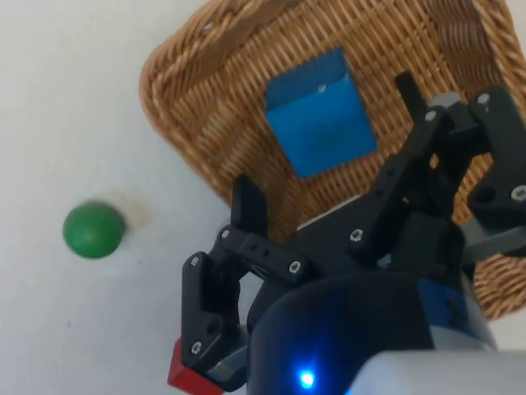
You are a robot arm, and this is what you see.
Input: To keep a tool well away from the blue cube @ x=320, y=112, on which side of the green ball should it wait, left or right in the image?
Output: Left
Input: Panning a tight window horizontally from the green ball toward the blue cube @ x=320, y=112: is that a pan to the left or right?
Output: Right
